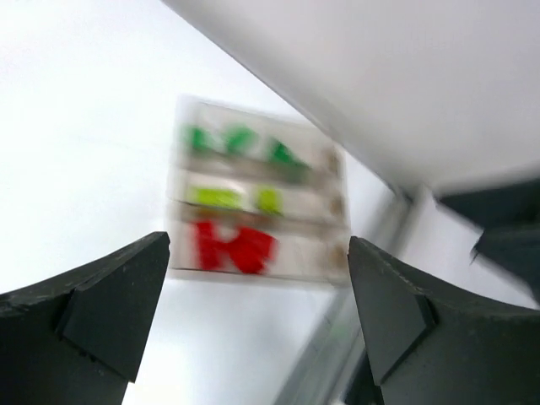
Does the end effector need a leftward or rightward shift to align with the tray at (316, 263)?
Answer: Right
Suppose you drive the end effector forward by 6.5 cm. Would you still come up short of the tray at (316, 263)?
Answer: Yes
